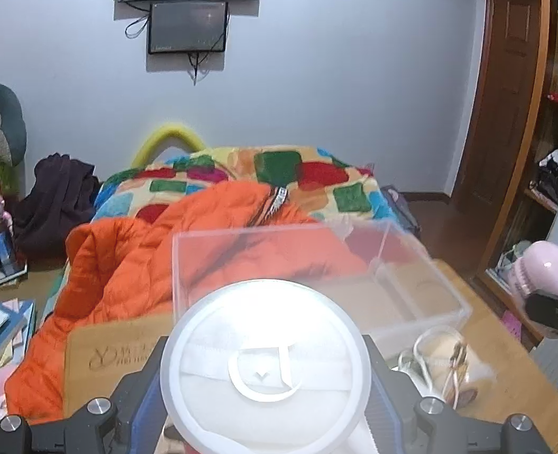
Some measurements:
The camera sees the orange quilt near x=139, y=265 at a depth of 41cm.
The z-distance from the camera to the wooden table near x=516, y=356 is 31cm.
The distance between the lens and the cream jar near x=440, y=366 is 22cm.
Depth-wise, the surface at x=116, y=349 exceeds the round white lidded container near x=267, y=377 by 19cm.
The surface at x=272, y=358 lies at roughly 9cm from the camera.
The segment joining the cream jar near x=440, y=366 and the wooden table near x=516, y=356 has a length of 19cm.
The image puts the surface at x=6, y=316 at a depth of 52cm.
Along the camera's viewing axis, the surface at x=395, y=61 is 186cm out.
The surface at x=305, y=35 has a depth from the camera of 164cm.
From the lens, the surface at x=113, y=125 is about 156cm away.
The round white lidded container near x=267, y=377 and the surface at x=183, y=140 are 181cm apart.
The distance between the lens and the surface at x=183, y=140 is 173cm.
